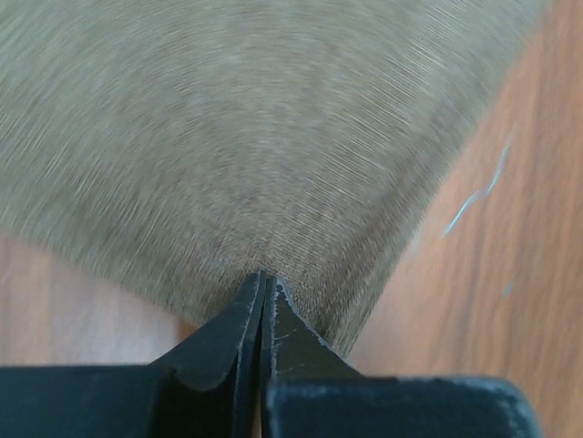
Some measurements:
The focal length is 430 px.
For this image, determine the depth of the surface at 254,270. Roughly is fine.
=> 6 in or so.
If I'm looking through this camera, how far away is the surface at 334,212? Roughly is fine.
=> It's about 6 in away.
Tell me how far it is between the surface at 254,270 and the surface at 326,245. Roughly is fine.
=> Just about 1 in.
What distance separates the surface at 425,181 from the surface at 152,241? Roughly is fine.
=> It comes to 4 in.
